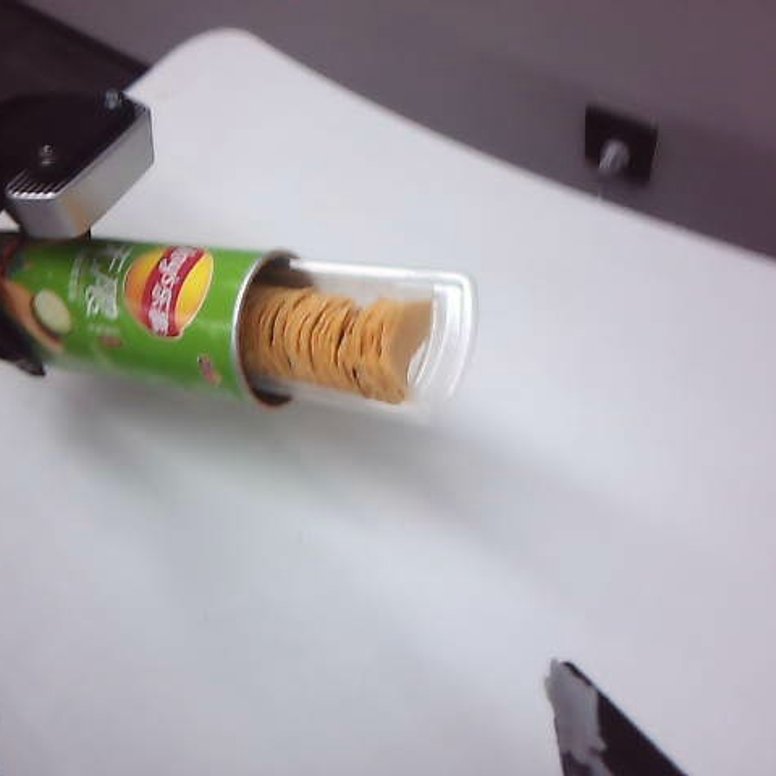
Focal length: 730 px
### Determine the axial distance between the fingertips and the chips at (327, 340). Answer in a sentence.
I'd say 18.1 centimeters.

### gap between jaw tips and the container at (367, 340)? Answer in a sentence.
The container at (367, 340) is 18.0 centimeters away.

### Sideways distance, fingertips to the chips at (327, 340)? Tell me briefly.
About 0.2 centimeters to the right, I think.

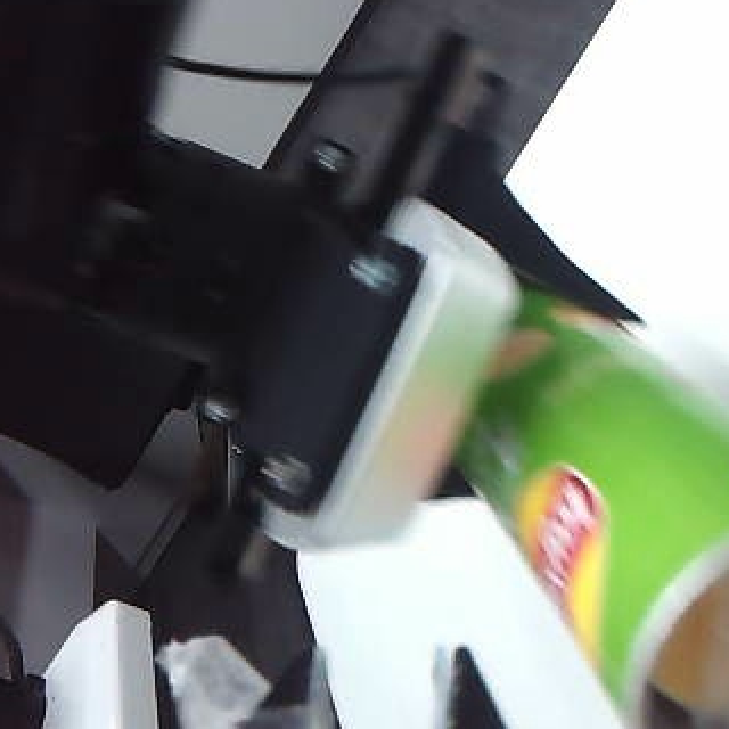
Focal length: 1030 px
### Determine the axial distance between the fingertips and the tub at (650, 477). Answer in a sentence.
I'd say 9.9 centimeters.

### Sideways distance, fingertips to the tub at (650, 477)? Tell me briefly.
About 4.3 centimeters to the right, I think.

